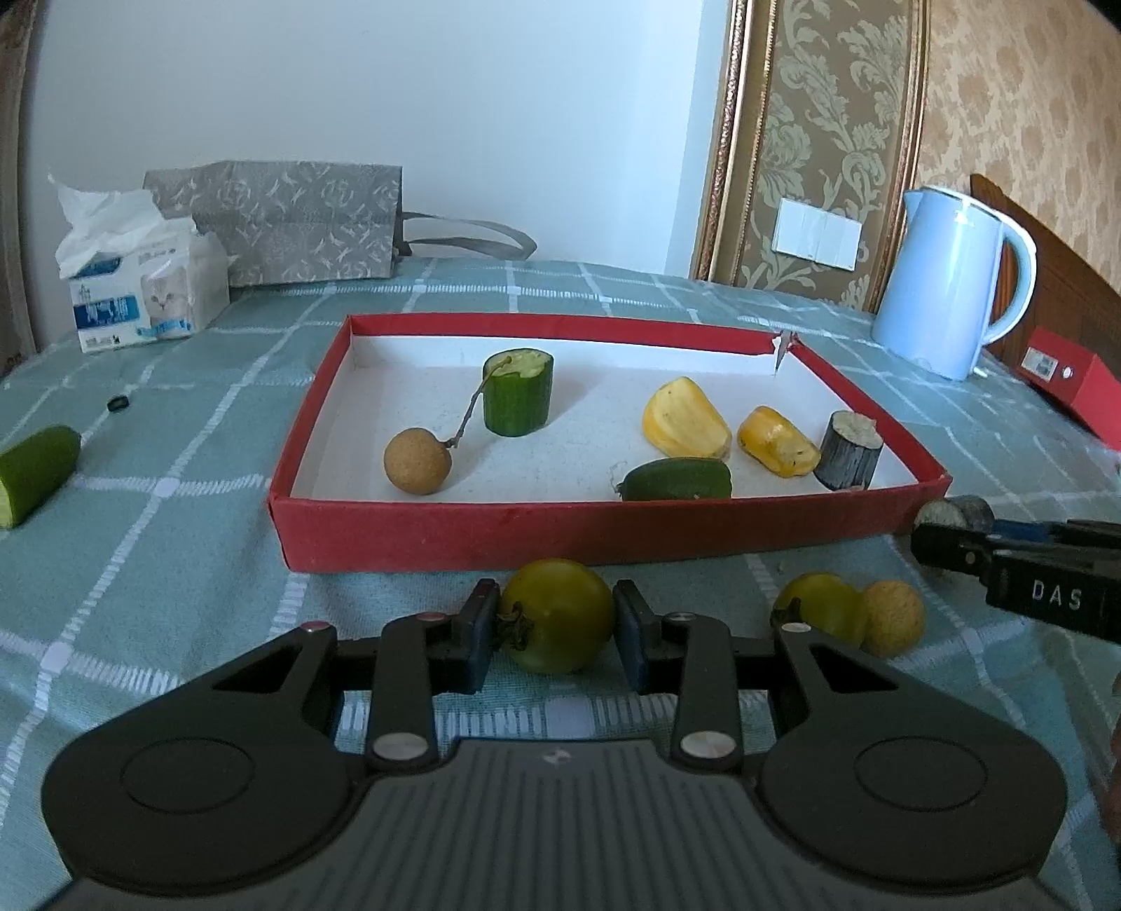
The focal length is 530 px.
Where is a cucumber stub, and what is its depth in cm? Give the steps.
Pixel: (519, 387)
Endpoints: (518, 349), (518, 436)
Apparent size = 436 - 349 = 87 px
Actual size ≈ 4.3 cm
Depth = focal length · actual size / apparent size = 530 · 4.3 / 87 = 26.2 cm
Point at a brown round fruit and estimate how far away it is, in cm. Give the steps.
Pixel: (418, 463)
Endpoints: (392, 439), (440, 485)
Apparent size = √((440 - 392)² + (485 - 439)²) = 66 px
Actual size ≈ 2.7 cm
Depth = focal length · actual size / apparent size = 530 · 2.7 / 66 = 21.7 cm
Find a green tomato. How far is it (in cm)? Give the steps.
Pixel: (566, 605)
Endpoints: (556, 558), (556, 673)
Apparent size = 673 - 558 = 115 px
Actual size ≈ 3.1 cm
Depth = focal length · actual size / apparent size = 530 · 3.1 / 115 = 14.3 cm
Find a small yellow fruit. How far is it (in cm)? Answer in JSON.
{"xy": [897, 618], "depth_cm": 15.7}
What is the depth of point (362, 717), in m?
0.128
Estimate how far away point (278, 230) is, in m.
0.430
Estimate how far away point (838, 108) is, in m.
0.609
